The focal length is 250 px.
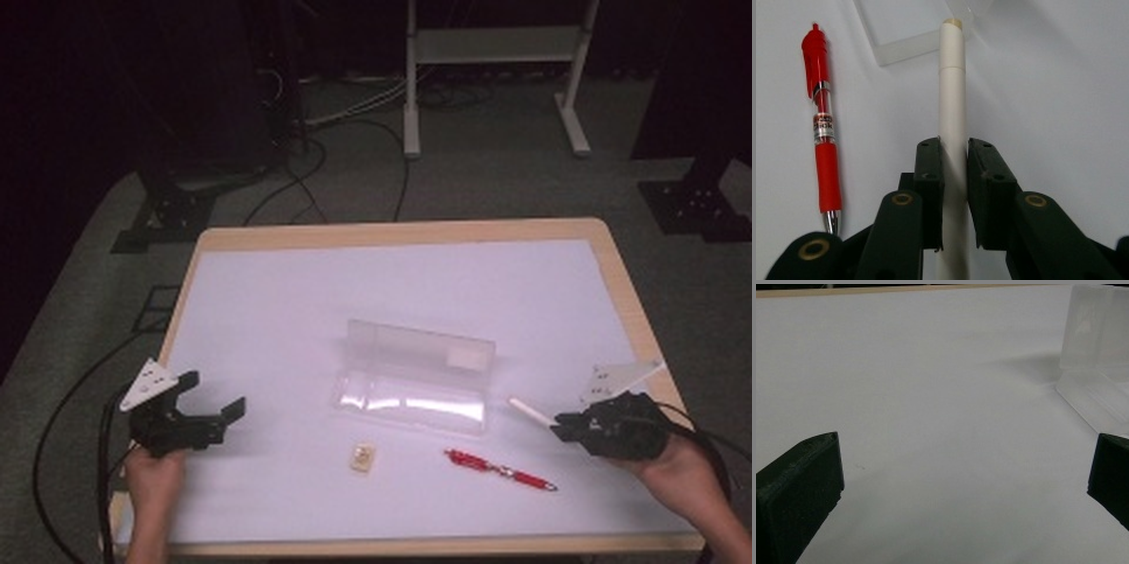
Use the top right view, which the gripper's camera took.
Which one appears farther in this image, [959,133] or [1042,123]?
[1042,123]

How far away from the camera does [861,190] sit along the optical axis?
0.145 metres

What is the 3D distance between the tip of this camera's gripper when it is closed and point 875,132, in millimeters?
64

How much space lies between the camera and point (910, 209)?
0.209 feet

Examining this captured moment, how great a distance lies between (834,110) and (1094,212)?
0.558 feet

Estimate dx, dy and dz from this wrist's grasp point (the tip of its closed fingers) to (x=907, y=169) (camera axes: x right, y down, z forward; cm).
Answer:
(-2.4, 1.1, 3.8)

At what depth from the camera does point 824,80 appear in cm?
15.8

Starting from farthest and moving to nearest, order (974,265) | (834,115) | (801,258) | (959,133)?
(834,115), (974,265), (959,133), (801,258)

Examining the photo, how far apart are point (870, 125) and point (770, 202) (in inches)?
2.84

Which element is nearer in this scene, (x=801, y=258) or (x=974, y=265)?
(x=801, y=258)

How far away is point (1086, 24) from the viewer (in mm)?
200

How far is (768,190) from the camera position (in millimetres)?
141

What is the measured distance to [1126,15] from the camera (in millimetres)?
205

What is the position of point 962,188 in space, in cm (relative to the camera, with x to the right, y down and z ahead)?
(0.7, 1.7, 8.9)

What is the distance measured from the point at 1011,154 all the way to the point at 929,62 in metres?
0.084

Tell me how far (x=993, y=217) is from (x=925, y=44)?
0.448 ft

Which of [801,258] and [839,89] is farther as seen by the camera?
[839,89]

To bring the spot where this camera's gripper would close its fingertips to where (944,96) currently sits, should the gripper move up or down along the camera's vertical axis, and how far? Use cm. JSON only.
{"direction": "up", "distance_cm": 2.3}

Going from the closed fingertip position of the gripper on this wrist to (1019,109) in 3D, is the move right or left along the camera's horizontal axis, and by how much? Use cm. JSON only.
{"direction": "right", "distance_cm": 4.9}

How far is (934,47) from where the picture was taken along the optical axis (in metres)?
0.179

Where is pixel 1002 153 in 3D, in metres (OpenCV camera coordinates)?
(0.037, 0.008, 0.159)

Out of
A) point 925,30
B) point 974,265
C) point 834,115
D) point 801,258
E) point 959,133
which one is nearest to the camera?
point 801,258

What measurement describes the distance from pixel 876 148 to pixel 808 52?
82 mm

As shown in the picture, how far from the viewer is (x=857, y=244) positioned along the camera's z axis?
6.1cm

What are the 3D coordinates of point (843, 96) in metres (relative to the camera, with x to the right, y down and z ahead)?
(-0.066, -0.029, 0.165)

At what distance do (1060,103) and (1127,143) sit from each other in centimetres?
4.8

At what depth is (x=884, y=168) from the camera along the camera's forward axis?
0.150 metres
